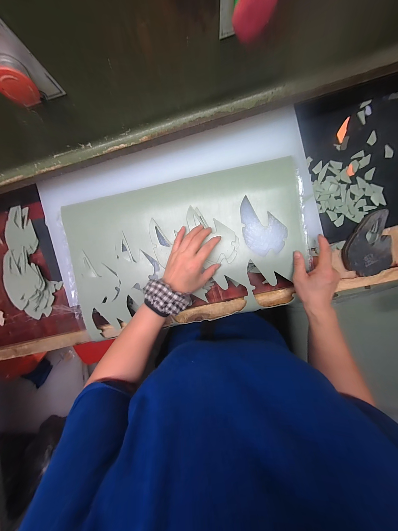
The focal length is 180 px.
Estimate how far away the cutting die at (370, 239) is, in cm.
38.1
